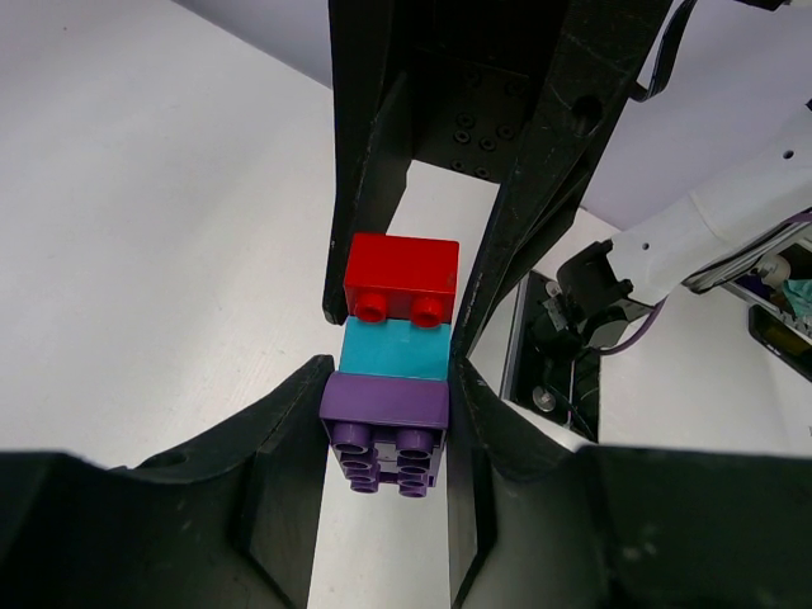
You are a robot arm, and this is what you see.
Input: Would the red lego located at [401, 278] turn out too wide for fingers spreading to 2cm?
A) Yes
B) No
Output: A) Yes
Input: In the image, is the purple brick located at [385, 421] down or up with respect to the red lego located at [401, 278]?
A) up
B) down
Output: B) down
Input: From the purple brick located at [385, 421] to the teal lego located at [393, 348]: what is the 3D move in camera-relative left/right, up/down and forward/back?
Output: 0.2cm right / 1.6cm up / 2.4cm forward
